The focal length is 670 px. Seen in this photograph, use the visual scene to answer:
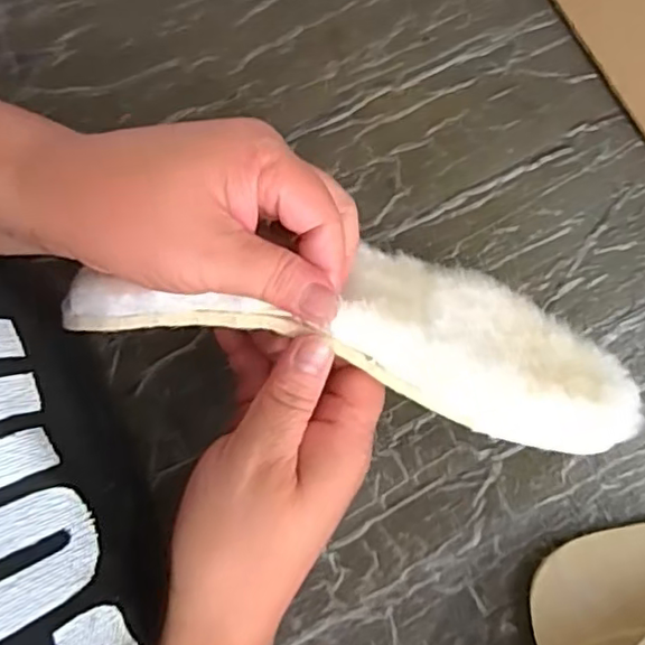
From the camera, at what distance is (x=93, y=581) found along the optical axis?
9.73 inches

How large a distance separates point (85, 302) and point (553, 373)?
20.1 cm

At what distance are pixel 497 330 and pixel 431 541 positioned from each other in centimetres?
11.1

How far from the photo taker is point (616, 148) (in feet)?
1.177

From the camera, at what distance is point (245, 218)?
0.828 ft

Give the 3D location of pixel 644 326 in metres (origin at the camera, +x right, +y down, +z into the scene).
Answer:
(0.176, 0.001, 0.341)

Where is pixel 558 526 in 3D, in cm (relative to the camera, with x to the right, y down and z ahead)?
(11.9, 9.9, 33.2)

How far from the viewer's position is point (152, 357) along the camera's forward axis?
0.367m

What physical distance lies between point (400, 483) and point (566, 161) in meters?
0.199

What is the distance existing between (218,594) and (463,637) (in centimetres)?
14.0

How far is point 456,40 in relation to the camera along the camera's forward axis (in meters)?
0.379

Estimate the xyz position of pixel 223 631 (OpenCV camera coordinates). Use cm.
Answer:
(-3.0, 10.3, 25.3)

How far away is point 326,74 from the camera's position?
15.08 inches

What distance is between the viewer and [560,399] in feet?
0.920

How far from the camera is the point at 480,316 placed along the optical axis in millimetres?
304

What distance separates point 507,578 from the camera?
1.090 ft

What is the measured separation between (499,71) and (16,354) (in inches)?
11.44

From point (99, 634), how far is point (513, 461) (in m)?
0.197
